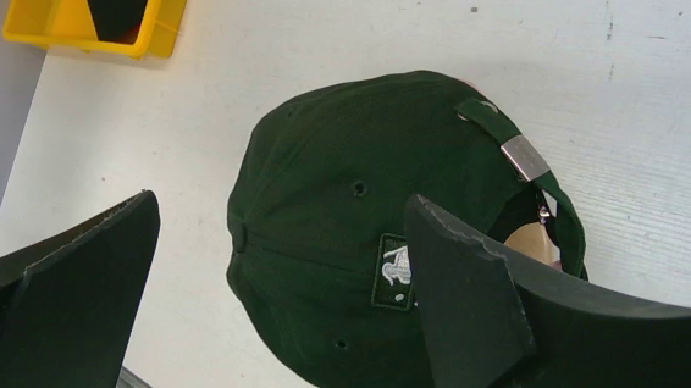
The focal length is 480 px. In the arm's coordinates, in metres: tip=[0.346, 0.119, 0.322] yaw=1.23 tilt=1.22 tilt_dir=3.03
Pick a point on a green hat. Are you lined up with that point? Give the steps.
Green hat: at (337, 159)
Where the gripper would land, going straight down: (363, 224)
Error right in the image ≈ -0.011 m
Error up in the image ≈ 0.030 m
Image right, in the arm's axes = (cos(yaw), sin(yaw)) = (cos(1.23), sin(1.23)) = (0.334, 0.942)
Image up, in the arm's axes = (-sin(yaw), cos(yaw)) = (-0.942, 0.334)
Move = error right × image right + error up × image up = -0.011 × (0.334, 0.942) + 0.030 × (-0.942, 0.334) = (-0.032, 0.000) m
New position = tip + move = (0.346, 0.119) + (-0.032, 0.000) = (0.314, 0.119) m
Distance to move = √((-0.032)² + 0.000²) = 0.032 m
Lined up (within 0.02 m)? 0.032 ≥ 0.02, so no
